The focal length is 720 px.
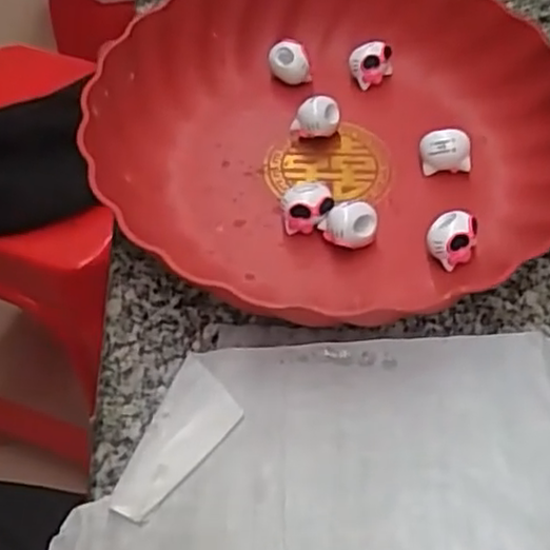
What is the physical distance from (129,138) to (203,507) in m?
0.201

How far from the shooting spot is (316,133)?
15.54 inches

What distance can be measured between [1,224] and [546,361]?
0.551 metres

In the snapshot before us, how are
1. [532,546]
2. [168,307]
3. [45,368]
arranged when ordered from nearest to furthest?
1. [532,546]
2. [168,307]
3. [45,368]

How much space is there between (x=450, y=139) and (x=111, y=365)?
204 millimetres

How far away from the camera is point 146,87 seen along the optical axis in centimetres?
40.3

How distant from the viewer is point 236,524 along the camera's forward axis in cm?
27.4

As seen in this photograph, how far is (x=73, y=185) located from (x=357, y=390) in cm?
45.8

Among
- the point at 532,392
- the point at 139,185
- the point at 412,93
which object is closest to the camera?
the point at 532,392

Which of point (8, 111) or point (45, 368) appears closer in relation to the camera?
point (8, 111)

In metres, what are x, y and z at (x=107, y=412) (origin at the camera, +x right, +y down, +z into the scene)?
(-0.071, 0.059, 0.311)

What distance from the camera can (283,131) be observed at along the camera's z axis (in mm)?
407

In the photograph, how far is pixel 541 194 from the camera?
35.6 cm

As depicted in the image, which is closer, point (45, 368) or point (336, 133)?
point (336, 133)

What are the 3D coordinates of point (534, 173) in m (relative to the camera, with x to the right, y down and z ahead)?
(0.133, -0.052, 0.367)

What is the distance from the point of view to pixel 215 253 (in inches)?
14.30

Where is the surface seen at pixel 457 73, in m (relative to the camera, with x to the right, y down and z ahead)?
(0.107, -0.118, 0.420)

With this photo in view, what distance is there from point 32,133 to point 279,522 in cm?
56.1

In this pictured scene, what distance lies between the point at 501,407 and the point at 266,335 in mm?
107

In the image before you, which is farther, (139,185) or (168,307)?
(139,185)

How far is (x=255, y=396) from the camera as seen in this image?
306mm

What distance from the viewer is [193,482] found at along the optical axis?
0.287m

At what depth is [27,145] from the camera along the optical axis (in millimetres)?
716
